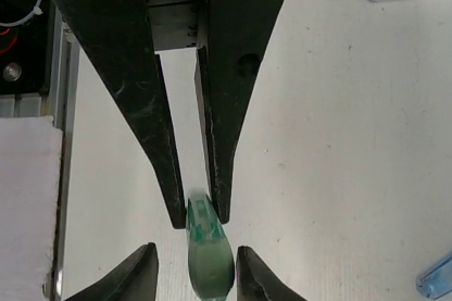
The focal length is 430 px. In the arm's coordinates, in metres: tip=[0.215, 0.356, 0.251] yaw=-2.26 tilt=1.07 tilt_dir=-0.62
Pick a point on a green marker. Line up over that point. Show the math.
Green marker: pixel (210, 255)
Where the gripper would land: (196, 254)
Error right in the picture ≈ 0.007 m
Error up in the picture ≈ -0.002 m
Picture right, in the arm's axes = (cos(yaw), sin(yaw)) = (cos(-2.26), sin(-2.26)) = (-0.636, -0.772)
Picture up, in the arm's axes = (-sin(yaw), cos(yaw)) = (0.772, -0.636)
Move = error right · picture right + error up · picture up = 0.007 · (-0.636, -0.772) + (-0.002) · (0.772, -0.636) = (-0.006, -0.004) m
Goal = tip + move = (0.215, 0.356) + (-0.006, -0.004) = (0.209, 0.352) m
Distance to move = √((-0.006)² + (-0.004)²) = 0.007 m
Lined up before moving (within 0.02 m)? 0.007 < 0.02, so yes
